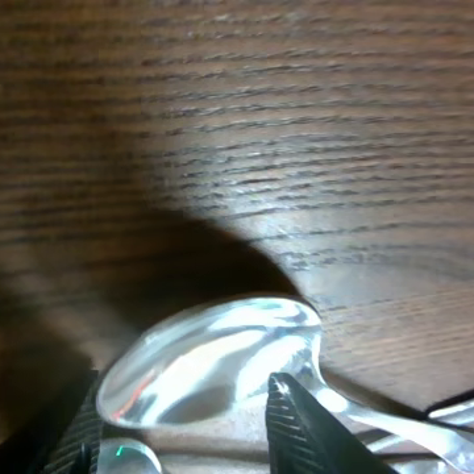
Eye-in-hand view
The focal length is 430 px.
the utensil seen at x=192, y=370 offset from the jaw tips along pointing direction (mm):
7
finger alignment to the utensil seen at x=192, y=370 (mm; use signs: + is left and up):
[-3, 0]
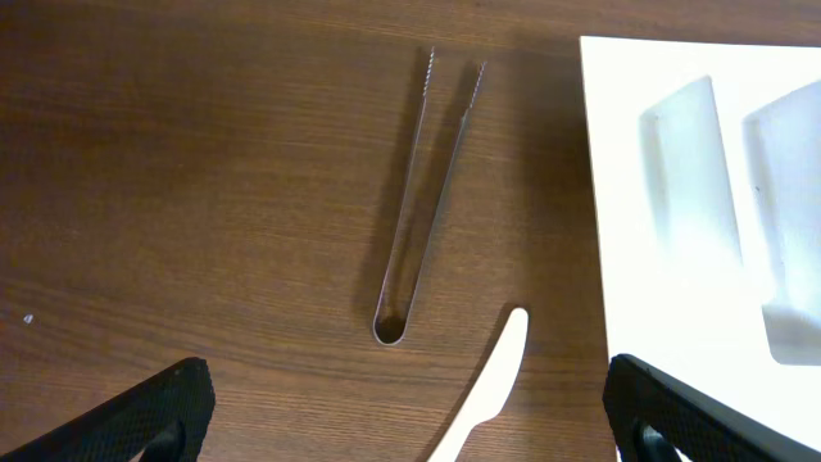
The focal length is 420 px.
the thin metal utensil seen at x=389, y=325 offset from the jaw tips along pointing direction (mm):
156
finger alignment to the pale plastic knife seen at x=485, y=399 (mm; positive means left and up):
[-49, -146]
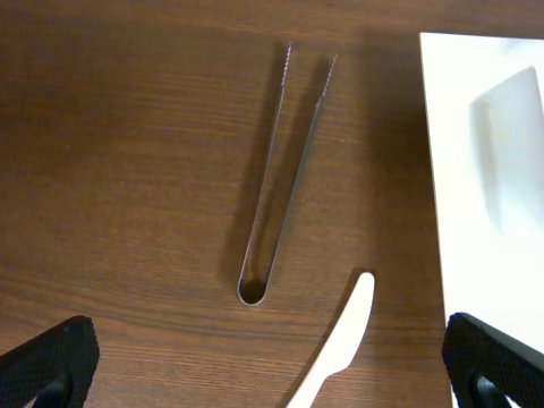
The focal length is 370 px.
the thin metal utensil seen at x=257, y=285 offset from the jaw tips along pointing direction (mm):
159
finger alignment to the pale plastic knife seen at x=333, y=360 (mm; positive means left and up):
[-45, -152]
